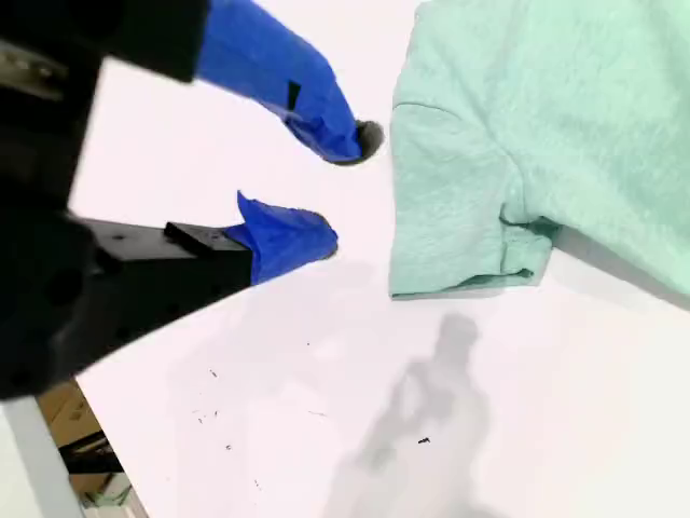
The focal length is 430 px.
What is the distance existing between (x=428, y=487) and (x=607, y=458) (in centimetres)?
6.4

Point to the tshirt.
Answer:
[539,119]

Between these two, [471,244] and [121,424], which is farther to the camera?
[121,424]

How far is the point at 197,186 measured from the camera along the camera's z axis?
0.826ft

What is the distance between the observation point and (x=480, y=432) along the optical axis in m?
0.155

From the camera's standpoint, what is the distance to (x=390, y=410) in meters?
0.179

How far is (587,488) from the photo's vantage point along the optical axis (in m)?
0.131

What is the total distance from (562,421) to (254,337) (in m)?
0.150

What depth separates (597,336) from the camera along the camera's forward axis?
0.139 m

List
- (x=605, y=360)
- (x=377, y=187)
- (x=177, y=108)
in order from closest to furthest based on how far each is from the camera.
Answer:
(x=605, y=360)
(x=377, y=187)
(x=177, y=108)

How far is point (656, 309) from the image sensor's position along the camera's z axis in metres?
0.131

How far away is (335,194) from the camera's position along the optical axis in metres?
0.203

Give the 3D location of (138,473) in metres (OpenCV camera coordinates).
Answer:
(-0.130, 0.129, 0.261)

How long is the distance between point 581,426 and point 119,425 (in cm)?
27.3

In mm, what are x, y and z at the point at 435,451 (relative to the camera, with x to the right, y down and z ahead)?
(33, 72, 163)

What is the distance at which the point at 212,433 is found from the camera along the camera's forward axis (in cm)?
23.3

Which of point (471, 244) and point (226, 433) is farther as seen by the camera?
point (226, 433)

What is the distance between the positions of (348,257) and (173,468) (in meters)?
0.166
